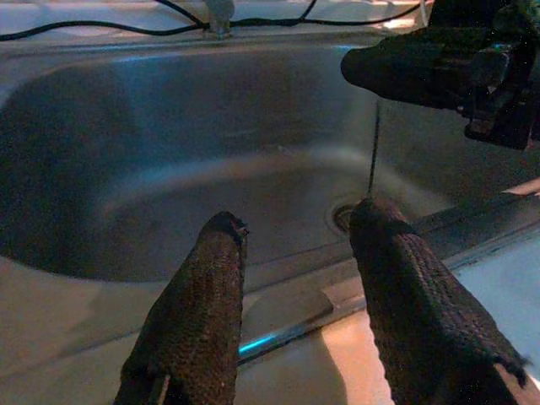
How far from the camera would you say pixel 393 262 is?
73 millimetres

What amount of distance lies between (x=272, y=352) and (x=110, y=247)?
1.009ft

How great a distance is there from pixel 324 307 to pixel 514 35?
138mm

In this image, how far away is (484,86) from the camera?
0.144 meters

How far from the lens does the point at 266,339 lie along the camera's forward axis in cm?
10.1

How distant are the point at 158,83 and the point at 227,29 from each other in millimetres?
118

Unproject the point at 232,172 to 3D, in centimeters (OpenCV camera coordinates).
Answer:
(-5.5, -4.5, 47.7)

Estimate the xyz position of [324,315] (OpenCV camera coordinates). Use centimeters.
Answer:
(1.7, 3.5, 10.9)

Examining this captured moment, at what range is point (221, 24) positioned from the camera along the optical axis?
1.372ft

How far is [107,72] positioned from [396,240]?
38.0cm

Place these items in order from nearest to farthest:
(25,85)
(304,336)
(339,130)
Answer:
1. (304,336)
2. (25,85)
3. (339,130)

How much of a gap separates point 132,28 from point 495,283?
462 mm

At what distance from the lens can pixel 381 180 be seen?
1.627 ft

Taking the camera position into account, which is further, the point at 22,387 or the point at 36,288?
the point at 36,288

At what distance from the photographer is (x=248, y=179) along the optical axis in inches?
18.80

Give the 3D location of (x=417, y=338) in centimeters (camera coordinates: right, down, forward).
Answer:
(2.6, 2.4, 6.2)

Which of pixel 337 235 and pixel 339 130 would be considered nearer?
pixel 337 235

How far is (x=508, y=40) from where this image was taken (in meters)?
0.142

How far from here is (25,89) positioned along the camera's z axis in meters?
0.292

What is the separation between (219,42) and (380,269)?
41.5cm

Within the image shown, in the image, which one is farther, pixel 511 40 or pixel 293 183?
pixel 293 183

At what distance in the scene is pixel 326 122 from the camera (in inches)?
20.10

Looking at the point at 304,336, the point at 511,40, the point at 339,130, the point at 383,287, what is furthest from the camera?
the point at 339,130
